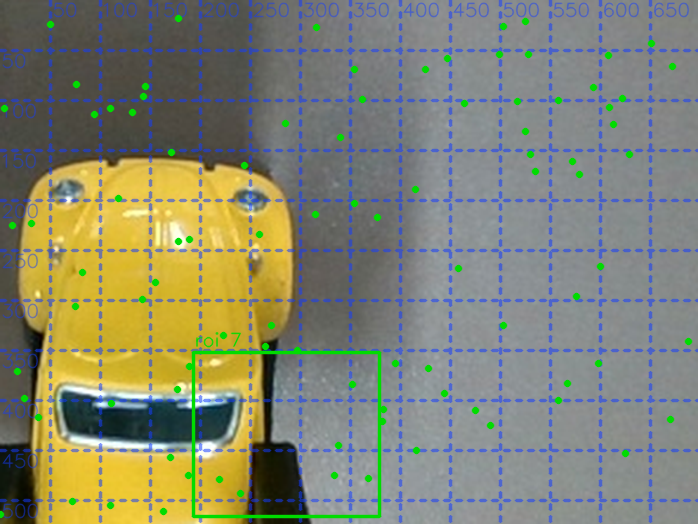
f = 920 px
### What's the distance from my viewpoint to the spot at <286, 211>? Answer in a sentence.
Its depth is about 6.0 inches.

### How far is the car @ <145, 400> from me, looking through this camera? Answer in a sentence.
It's about 5.3 inches away.

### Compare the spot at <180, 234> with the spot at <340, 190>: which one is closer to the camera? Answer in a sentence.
The nearer one is the spot at <180, 234>.

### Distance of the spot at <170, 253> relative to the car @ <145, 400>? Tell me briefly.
0.9 inches

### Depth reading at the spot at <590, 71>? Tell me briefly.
Looks like 6.7 inches.

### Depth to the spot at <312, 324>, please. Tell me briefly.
Depth: 6.9 inches.

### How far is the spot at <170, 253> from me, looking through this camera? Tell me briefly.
5.4 inches.

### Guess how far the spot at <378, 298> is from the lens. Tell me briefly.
Maybe 6.9 inches.

